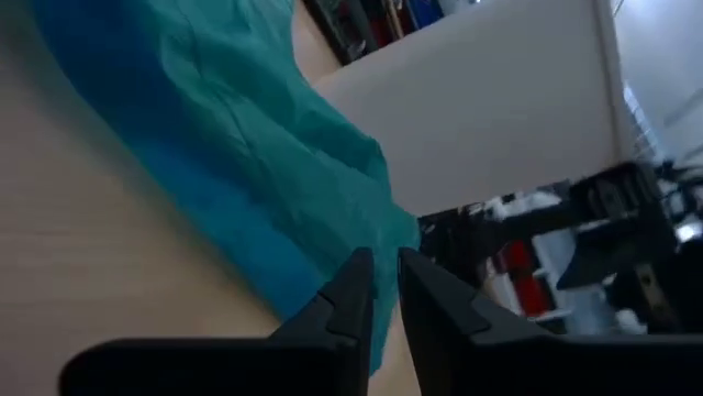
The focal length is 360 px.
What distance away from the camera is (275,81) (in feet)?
0.534

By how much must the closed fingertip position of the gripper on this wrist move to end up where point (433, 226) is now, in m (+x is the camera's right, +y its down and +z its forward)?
(0.144, 0.029, 0.583)

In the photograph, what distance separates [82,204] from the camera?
115mm

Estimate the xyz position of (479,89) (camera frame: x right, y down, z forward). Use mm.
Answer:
(117, -104, 330)

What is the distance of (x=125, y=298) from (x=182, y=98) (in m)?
0.073

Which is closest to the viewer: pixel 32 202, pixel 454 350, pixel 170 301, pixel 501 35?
pixel 454 350

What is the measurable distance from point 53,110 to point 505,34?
32.4cm

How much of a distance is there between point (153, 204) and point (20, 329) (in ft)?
0.200

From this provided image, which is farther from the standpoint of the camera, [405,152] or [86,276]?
[405,152]

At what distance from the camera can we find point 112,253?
119 mm

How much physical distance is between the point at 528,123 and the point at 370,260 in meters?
0.305

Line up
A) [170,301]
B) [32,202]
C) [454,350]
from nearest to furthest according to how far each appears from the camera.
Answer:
[454,350] → [32,202] → [170,301]

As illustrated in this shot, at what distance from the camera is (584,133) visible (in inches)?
13.34

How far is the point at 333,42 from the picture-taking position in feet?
2.051

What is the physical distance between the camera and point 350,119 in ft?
1.194

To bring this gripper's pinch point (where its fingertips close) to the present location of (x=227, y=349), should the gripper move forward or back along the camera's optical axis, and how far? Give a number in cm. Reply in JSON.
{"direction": "back", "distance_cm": 7.5}

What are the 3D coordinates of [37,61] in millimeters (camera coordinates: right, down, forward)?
(-105, -46, 117)

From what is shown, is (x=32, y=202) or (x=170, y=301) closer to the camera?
(x=32, y=202)

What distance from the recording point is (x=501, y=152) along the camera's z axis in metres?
0.352

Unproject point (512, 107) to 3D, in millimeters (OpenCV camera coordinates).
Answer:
(149, -88, 333)

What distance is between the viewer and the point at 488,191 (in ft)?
1.240

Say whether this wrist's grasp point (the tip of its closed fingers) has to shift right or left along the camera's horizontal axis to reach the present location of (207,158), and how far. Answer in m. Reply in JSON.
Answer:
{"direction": "left", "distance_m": 0.070}

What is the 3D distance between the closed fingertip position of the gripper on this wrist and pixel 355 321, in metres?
0.048

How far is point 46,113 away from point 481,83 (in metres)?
0.315

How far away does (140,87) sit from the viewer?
0.128 m

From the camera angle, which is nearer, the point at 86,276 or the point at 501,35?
the point at 86,276

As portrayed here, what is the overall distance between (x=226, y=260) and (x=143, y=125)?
0.072 m
